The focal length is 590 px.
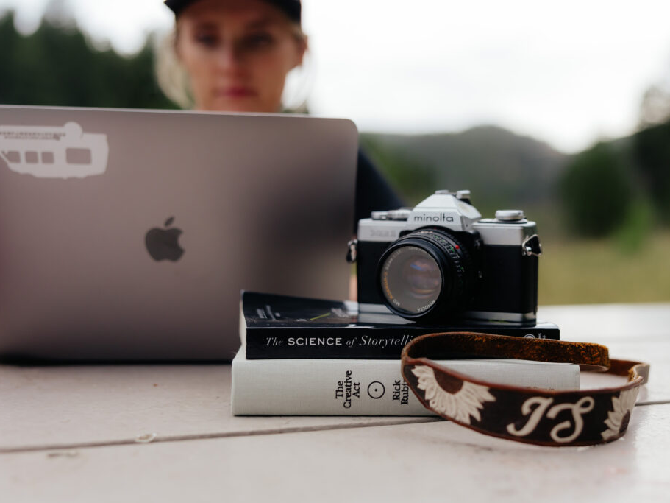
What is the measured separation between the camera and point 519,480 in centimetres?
41

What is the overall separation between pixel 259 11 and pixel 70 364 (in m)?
0.84

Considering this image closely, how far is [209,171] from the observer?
0.64 metres

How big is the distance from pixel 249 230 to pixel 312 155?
0.35 ft

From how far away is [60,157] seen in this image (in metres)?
0.63

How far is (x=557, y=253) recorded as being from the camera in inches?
210

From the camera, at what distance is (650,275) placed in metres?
4.92

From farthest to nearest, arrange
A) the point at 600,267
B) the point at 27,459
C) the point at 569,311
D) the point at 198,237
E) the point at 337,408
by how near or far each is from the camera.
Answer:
the point at 600,267
the point at 569,311
the point at 198,237
the point at 337,408
the point at 27,459

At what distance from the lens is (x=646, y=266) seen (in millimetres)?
5075

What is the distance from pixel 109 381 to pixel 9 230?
0.19 m

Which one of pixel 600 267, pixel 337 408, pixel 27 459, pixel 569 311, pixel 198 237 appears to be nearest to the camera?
pixel 27 459

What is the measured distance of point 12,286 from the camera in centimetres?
65

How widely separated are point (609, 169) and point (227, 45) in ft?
18.6

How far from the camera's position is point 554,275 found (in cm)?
503

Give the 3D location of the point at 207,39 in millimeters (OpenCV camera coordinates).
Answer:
(-273, -454, 1273)

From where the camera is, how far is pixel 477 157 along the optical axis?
15.6ft

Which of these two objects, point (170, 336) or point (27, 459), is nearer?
point (27, 459)

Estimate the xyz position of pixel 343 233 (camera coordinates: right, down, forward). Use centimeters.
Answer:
(1, -2, 69)

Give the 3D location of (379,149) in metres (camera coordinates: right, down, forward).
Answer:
(0.30, -0.67, 3.92)

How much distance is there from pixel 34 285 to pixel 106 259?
0.09m

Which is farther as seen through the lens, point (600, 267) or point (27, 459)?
point (600, 267)

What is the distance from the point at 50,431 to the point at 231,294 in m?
0.24

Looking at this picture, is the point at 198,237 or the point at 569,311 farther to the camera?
the point at 569,311
